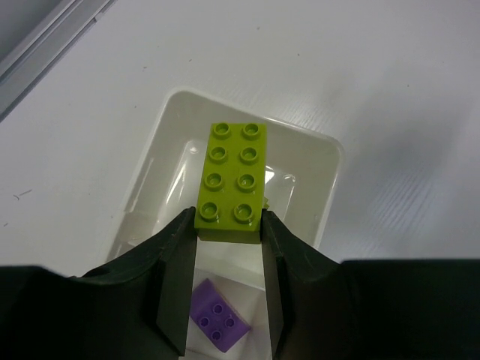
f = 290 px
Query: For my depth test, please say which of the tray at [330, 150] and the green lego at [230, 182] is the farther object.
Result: The tray
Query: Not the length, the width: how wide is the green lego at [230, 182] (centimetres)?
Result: 3.0 cm
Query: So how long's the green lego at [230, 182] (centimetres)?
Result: 6.3 cm
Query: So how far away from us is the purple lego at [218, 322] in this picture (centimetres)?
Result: 26.2 cm
